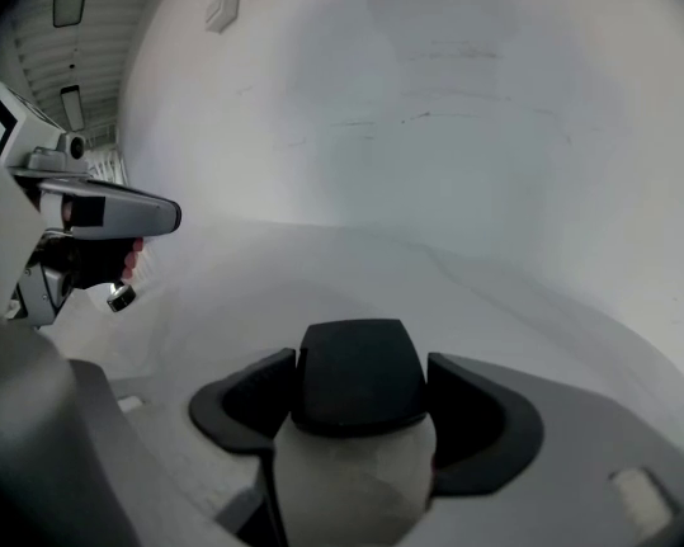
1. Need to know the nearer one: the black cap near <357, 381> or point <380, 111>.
The black cap near <357, 381> is nearer.
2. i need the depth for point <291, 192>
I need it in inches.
14.7 inches.
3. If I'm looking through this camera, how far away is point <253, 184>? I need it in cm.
Maybe 41.9 centimeters.
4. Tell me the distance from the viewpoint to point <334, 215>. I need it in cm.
Its depth is about 34.9 centimeters.
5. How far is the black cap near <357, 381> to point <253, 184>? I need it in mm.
~477 millimeters
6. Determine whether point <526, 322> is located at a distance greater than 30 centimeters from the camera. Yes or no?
No
